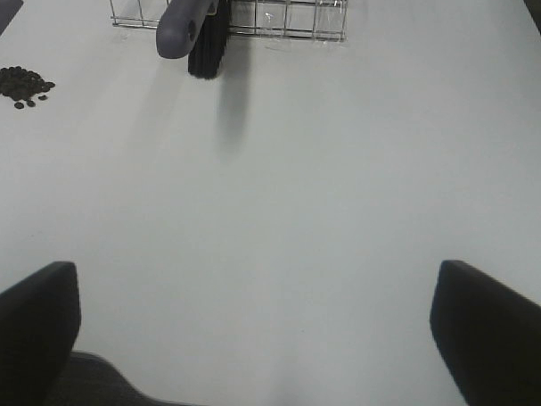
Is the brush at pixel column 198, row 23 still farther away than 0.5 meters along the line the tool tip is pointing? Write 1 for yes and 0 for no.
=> 0
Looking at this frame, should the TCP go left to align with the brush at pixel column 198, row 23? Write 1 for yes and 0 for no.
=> 1
